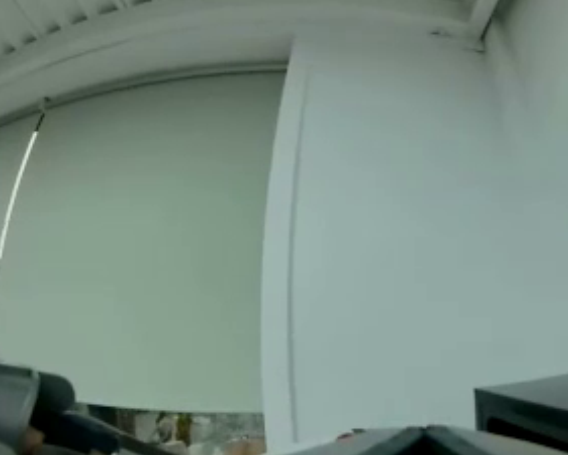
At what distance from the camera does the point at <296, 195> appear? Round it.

1.3 m

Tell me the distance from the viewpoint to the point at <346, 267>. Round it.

1.1 m

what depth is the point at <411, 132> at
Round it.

1.3 m

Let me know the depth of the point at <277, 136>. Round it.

1.4 m

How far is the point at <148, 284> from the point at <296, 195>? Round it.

0.8 m

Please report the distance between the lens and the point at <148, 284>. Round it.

1.5 m

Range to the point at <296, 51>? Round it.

1.6 m

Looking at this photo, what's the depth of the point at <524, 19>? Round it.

1.1 m

